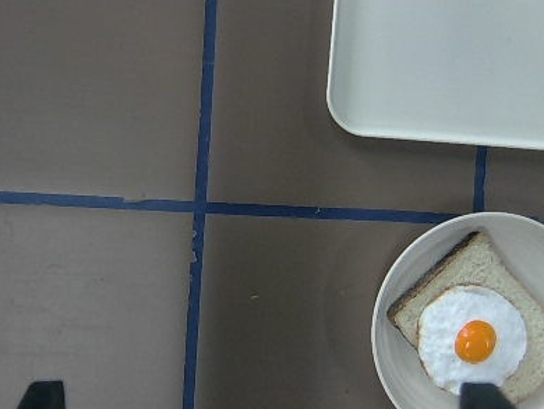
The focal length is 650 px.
From where the picture was taken, the spot at (x=377, y=24) is about 552 mm away.
Looking through the camera, the spot at (x=420, y=385) is about 575 mm away.
The actual distance between the spot at (x=359, y=358) and the spot at (x=420, y=385) is close to 55 mm.
The spot at (x=403, y=275) lies at roughly 564 mm from the camera.
The depth of the spot at (x=540, y=50) is 575 mm.
In this image, the depth of the spot at (x=359, y=358) is roughly 577 mm.
Measured from the camera, the spot at (x=110, y=141) is 529 mm away.
